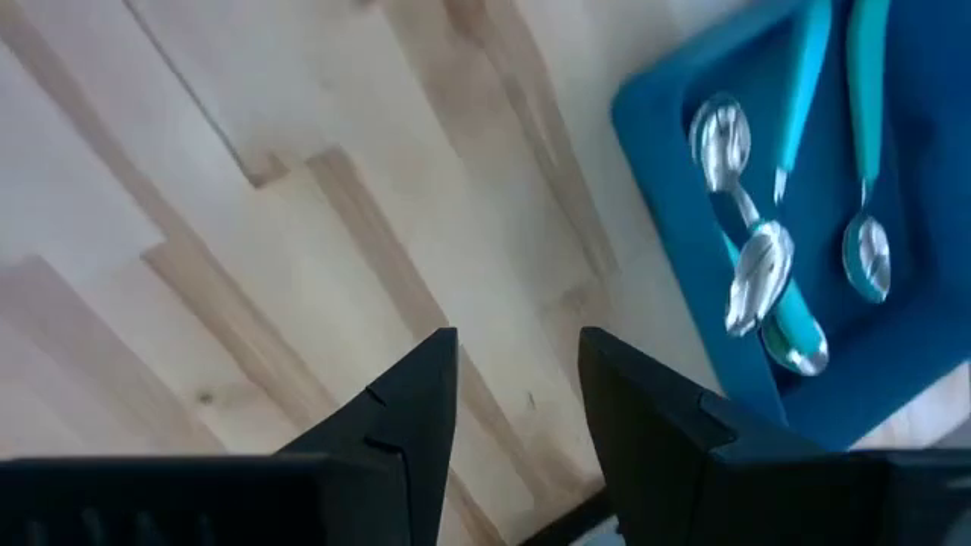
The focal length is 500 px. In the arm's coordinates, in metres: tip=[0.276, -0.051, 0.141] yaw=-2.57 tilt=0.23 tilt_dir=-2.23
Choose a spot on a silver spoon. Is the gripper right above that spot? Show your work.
Silver spoon: at (719, 135)
Going straight down, the gripper lands at: (441, 225)
Offset right in the picture ≈ 0.142 m
Offset up in the picture ≈ 0.044 m
Picture right, in the arm's axes = (cos(yaw), sin(yaw)) = (cos(-2.57), sin(-2.57)) = (-0.841, -0.541)
Picture up, in the arm's axes = (-sin(yaw), cos(yaw)) = (0.541, -0.841)
Move = offset right · picture right + offset up · picture up = 0.142 · (-0.841, -0.541) + 0.044 · (0.541, -0.841) = (-0.096, -0.114) m
New position = tip + move = (0.276, -0.051) + (-0.096, -0.114) = (0.180, -0.165) m
Distance to move = √((-0.096)² + (-0.114)²) = 0.149 m
Lined up (within 0.02 m)? 0.149 ≥ 0.02, so no
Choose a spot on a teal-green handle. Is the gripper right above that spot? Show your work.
Teal-green handle: at (871, 40)
Going straight down, the gripper lands at: (441, 225)
Offset right in the picture ≈ 0.242 m
Offset up in the picture ≈ 0.095 m
Picture right, in the arm's axes = (cos(yaw), sin(yaw)) = (cos(-2.57), sin(-2.57)) = (-0.841, -0.541)
Picture up, in the arm's axes = (-sin(yaw), cos(yaw)) = (0.541, -0.841)
Move = offset right · picture right + offset up · picture up = 0.242 · (-0.841, -0.541) + 0.095 · (0.541, -0.841) = (-0.152, -0.211) m
New position = tip + move = (0.276, -0.051) + (-0.152, -0.211) = (0.124, -0.262) m
Distance to move = √((-0.152)² + (-0.211)²) = 0.260 m
Lined up (within 0.02 m)? 0.260 ≥ 0.02, so no
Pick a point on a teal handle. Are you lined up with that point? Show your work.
Teal handle: at (813, 21)
Going straight down, the gripper lands at: (441, 225)
Offset right in the picture ≈ 0.188 m
Offset up in the picture ≈ 0.100 m
Picture right, in the arm's axes = (cos(yaw), sin(yaw)) = (cos(-2.57), sin(-2.57)) = (-0.841, -0.541)
Picture up, in the arm's axes = (-sin(yaw), cos(yaw)) = (0.541, -0.841)
Move = offset right · picture right + offset up · picture up = 0.188 · (-0.841, -0.541) + 0.100 · (0.541, -0.841) = (-0.104, -0.186) m
New position = tip + move = (0.276, -0.051) + (-0.104, -0.186) = (0.172, -0.237) m
Distance to move = √((-0.104)² + (-0.186)²) = 0.213 m
Lined up (within 0.02 m)? 0.213 ≥ 0.02, so no
